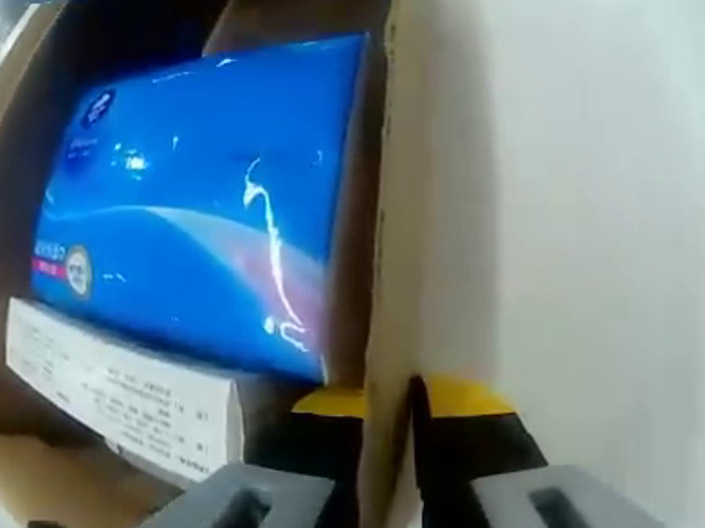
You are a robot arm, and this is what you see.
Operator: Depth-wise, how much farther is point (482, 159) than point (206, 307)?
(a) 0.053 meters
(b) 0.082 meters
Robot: a
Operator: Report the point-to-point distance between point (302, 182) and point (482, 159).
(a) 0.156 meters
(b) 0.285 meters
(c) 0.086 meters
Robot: c
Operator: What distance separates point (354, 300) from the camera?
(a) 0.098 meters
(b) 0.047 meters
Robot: a
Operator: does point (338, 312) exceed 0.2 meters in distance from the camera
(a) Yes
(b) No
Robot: b
